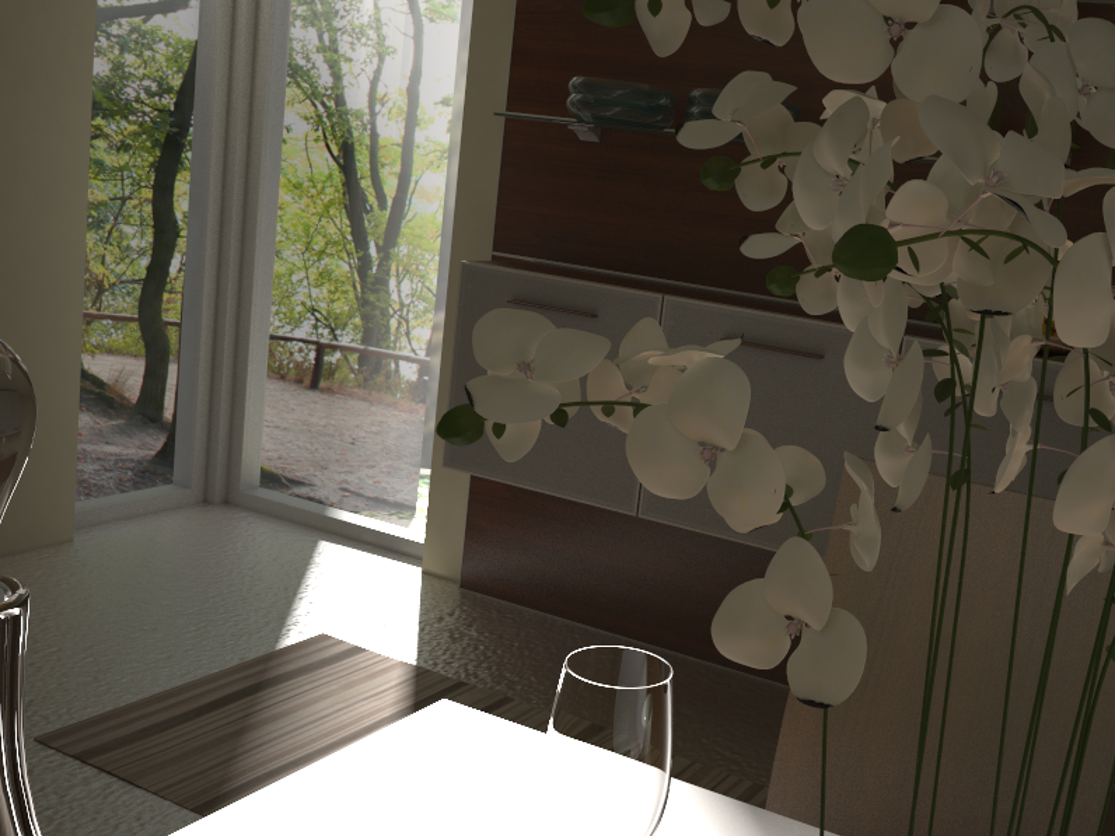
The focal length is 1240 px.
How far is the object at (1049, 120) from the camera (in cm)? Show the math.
Edge pixels: (1035, 70), (1060, 161)
True span ≈ 21.0 cm
Span in pixels = √((1060 - 1035)² + (161 - 70)²) = 94 px
Distance = focal length · true span / span in pixels = 1240 · 21.0 / 94 = 277.0 cm
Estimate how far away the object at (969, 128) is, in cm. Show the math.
Edge pixels: (930, 98), (997, 158)
True span ≈ 20.8 cm
Span in pixels = √((997 - 930)² + (158 - 98)²) = 90 px
Distance = focal length · true span / span in pixels = 1240 · 20.8 / 90 = 286.6 cm
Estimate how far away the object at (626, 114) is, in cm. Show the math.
Edge pixels: (567, 106), (672, 122)
True span ≈ 28.1 cm
Span in pixels = √((672 - 567)² + (122 - 106)²) = 106 px
Distance = focal length · true span / span in pixels = 1240 · 28.1 / 106 = 328.7 cm
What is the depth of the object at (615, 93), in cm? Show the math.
Edge pixels: (568, 85), (675, 99)
True span ≈ 28.3 cm
Span in pixels = √((675 - 568)² + (99 - 85)²) = 108 px
Distance = focal length · true span / span in pixels = 1240 · 28.3 / 108 = 324.9 cm
